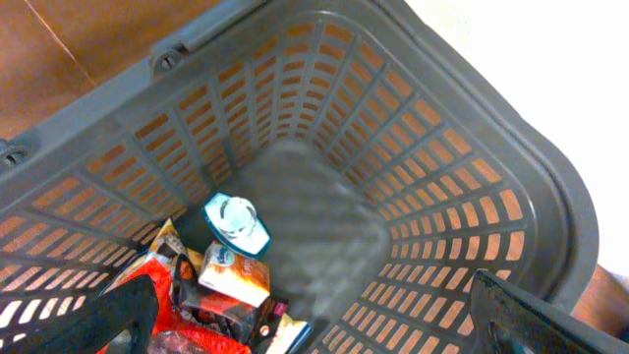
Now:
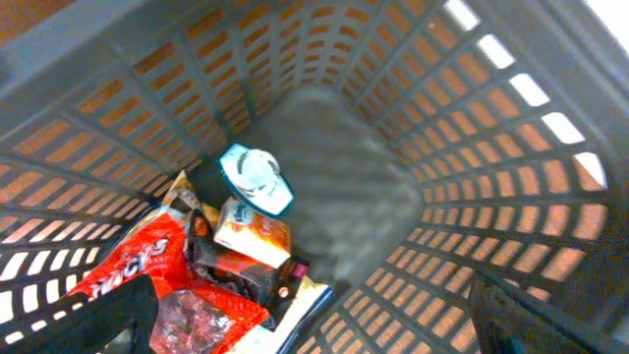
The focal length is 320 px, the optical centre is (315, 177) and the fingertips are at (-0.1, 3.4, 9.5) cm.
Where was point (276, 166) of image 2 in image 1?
[253, 211]
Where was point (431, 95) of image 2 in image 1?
[386, 146]
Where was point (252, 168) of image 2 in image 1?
[232, 213]
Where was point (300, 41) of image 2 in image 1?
[273, 104]
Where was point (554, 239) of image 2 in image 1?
[492, 263]
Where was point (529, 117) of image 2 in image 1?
[460, 162]
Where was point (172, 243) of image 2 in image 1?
[159, 286]
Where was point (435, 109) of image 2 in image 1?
[391, 157]
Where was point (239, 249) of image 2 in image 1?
[222, 289]
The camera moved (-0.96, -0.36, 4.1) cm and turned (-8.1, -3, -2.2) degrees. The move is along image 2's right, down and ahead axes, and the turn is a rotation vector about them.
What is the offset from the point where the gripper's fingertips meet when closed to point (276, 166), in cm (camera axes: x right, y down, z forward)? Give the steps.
Match in image 1: (253, 211)
Lens distortion: small
Corrected for the turn = (253, 211) rotated by (8.1, 3, 2.2) degrees = (270, 163)
Shift in x = 270 - 276 = -6 px, too small to triangulate
Depth ≈ 22.0 cm
Right of the camera = (x - centre x) · depth / focal length = (276 - 315) · 22.0 / 320 = -2.7 cm
Down from the camera = (y - centre y) · depth / focal length = (166 - 177) · 22.0 / 320 = -0.8 cm
From the fingertips = (right, down, depth) - fingertips = (-2.7, -0.8, 22.0) - (-0.1, 3.4, 9.5) = (-2.6, -4.2, 12.5) cm
Between the fingers? no
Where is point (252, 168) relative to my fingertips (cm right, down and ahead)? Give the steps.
Match in image 1: (232, 213)
Lens distortion: small
Corrected for the turn = (232, 213) rotated by (8.1, 3, 2.2) degrees = (250, 165)
Shift in y = 165 - 168 = -3 px, too small to triangulate
Depth ≈ 21.8 cm
Right of the camera = (x - centre x) · depth / focal length = (252 - 315) · 21.8 / 320 = -4.3 cm
Down from the camera = (y - centre y) · depth / focal length = (168 - 177) · 21.8 / 320 = -0.6 cm
From the fingertips = (right, down, depth) - fingertips = (-4.3, -0.6, 21.8) - (-0.1, 3.4, 9.5) = (-4.2, -4.0, 12.3) cm
Between the fingers? no
